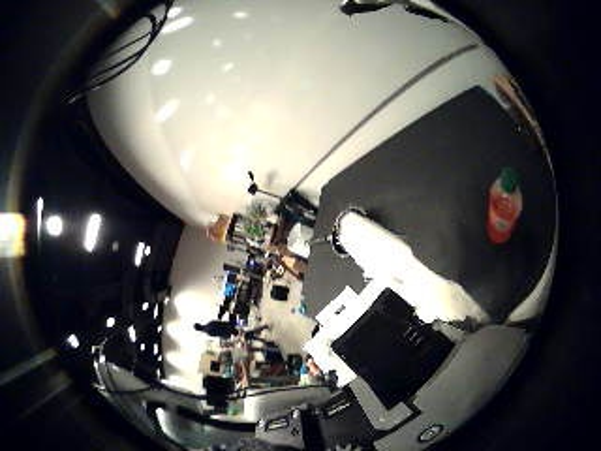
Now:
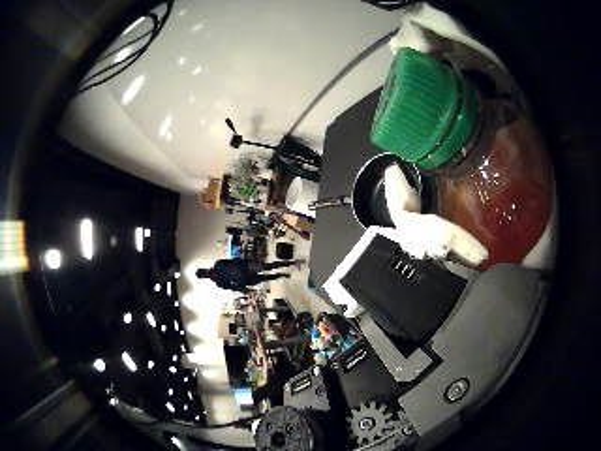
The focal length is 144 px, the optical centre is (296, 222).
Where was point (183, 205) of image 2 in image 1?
[185, 236]
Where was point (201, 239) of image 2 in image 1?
[198, 272]
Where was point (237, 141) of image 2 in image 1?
[253, 190]
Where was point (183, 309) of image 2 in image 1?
[165, 336]
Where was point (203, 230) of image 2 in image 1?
[201, 263]
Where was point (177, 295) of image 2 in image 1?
[162, 321]
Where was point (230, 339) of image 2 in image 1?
[211, 375]
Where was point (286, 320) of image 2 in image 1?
[274, 361]
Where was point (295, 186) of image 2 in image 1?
[295, 231]
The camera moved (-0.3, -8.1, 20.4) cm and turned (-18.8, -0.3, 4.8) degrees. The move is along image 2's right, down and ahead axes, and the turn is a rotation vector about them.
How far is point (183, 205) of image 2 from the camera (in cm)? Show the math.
In image 1: (185, 236)
Lens distortion: too large to triangulate
Estimated depth: about 530.9 cm
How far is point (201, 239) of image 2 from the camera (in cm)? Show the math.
In image 1: (198, 272)
Lens distortion: too large to triangulate
Estimated depth: about 561.1 cm
